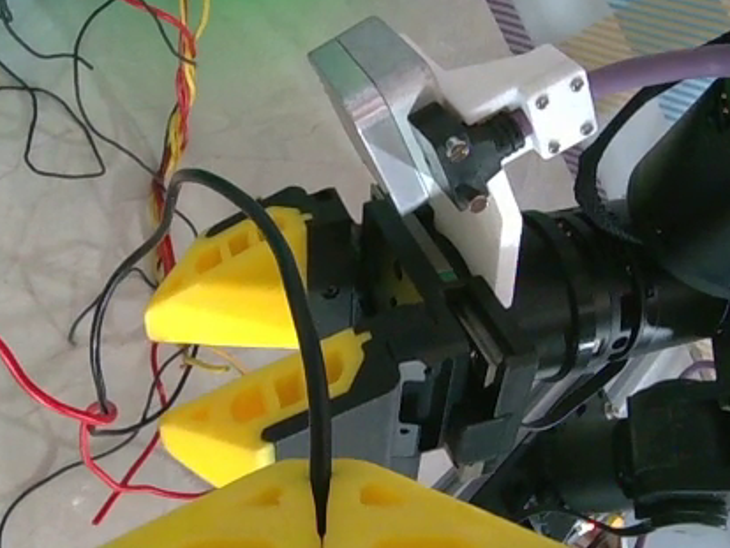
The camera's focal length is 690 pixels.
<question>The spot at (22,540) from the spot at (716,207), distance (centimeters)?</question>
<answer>28.7cm</answer>
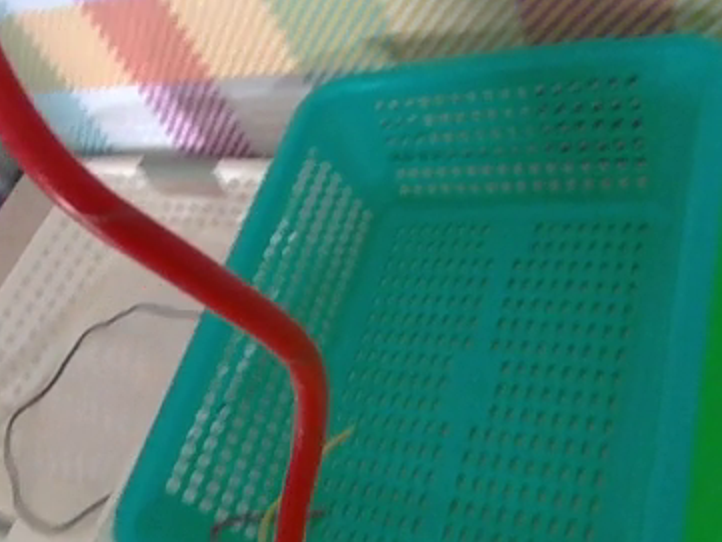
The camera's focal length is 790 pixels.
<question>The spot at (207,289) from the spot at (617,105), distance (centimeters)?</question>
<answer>46.5cm</answer>
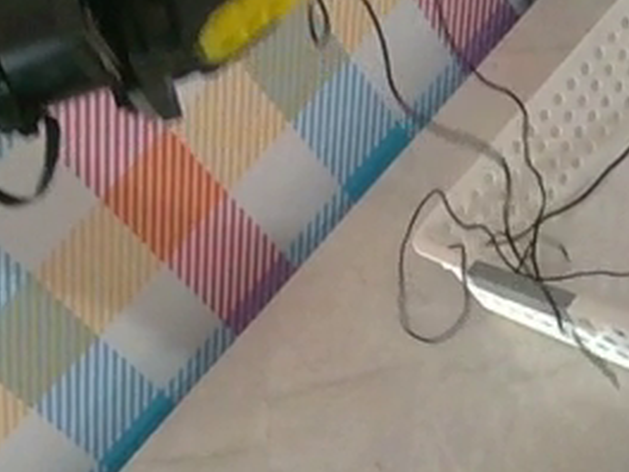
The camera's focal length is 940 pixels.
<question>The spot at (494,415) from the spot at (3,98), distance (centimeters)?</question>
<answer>38.0cm</answer>
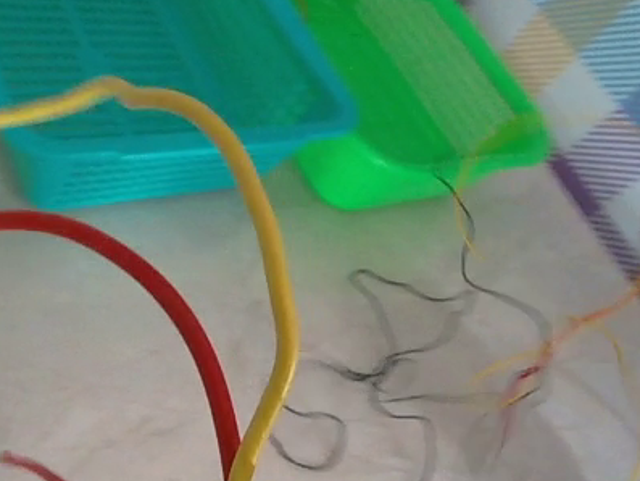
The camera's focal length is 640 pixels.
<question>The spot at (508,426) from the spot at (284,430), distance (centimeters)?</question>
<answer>20.8cm</answer>
